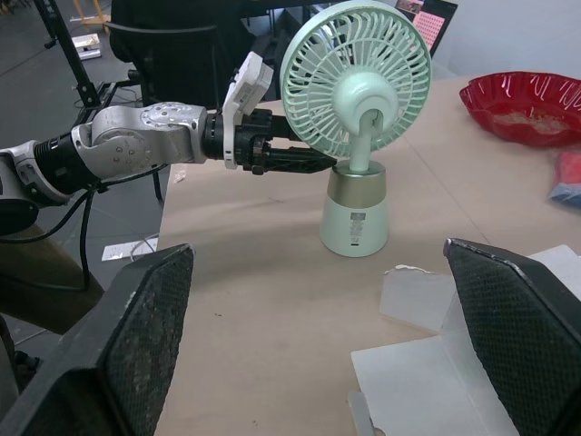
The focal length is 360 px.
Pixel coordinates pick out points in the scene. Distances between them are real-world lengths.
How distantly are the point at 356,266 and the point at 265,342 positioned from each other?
12.7cm

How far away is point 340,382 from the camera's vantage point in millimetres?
293

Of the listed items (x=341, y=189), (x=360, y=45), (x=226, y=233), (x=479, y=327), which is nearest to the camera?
(x=479, y=327)

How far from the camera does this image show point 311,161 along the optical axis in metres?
0.36

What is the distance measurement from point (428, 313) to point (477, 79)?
1.595ft

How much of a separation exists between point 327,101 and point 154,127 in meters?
0.17

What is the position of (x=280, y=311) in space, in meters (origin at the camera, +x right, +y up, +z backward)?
(-0.011, -0.091, -0.349)

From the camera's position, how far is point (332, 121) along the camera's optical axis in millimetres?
328

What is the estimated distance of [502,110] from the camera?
2.014ft

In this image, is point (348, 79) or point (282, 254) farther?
point (282, 254)

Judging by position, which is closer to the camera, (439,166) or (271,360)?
(271,360)

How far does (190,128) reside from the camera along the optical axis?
0.35m

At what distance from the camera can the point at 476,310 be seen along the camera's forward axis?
86 millimetres

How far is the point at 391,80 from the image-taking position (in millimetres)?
306

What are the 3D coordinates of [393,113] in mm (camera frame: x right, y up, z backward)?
(86, 89, -301)

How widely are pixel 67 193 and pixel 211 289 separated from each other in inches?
6.84

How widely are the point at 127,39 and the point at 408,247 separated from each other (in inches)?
47.90

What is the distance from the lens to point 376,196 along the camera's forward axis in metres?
0.36

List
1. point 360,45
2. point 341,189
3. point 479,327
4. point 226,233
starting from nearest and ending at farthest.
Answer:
point 479,327
point 360,45
point 341,189
point 226,233

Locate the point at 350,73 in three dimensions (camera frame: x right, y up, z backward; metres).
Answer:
(0.050, 0.123, -0.300)

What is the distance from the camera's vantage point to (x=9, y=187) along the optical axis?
315 mm

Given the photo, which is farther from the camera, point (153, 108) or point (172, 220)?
point (172, 220)

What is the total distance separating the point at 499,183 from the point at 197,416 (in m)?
0.45
